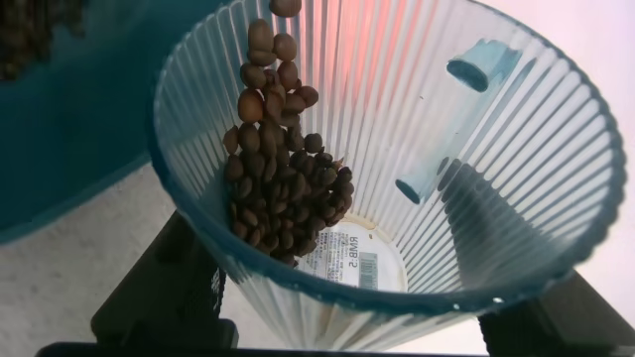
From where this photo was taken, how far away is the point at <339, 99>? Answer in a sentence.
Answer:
The point at <339, 99> sits about 13.4 centimetres away.
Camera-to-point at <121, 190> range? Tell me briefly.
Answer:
22.0 centimetres, roughly.
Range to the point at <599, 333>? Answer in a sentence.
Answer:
Its depth is about 6.6 centimetres.
